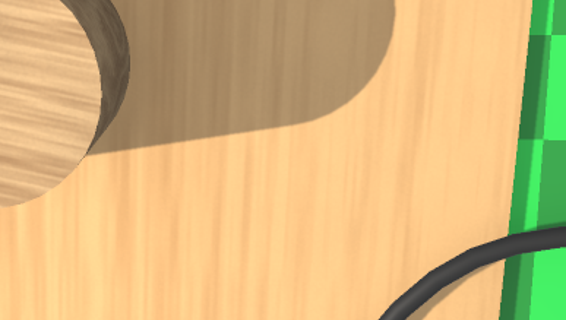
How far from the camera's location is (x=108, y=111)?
0.246 meters

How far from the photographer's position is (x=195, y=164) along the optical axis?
0.275m

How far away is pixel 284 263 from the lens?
11.04 inches

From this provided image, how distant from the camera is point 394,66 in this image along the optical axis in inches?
10.56
